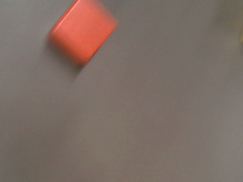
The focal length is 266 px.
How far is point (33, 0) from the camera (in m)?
0.296
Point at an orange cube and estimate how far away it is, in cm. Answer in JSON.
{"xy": [83, 26], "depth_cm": 27.2}
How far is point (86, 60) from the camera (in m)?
0.283
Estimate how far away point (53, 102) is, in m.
0.328
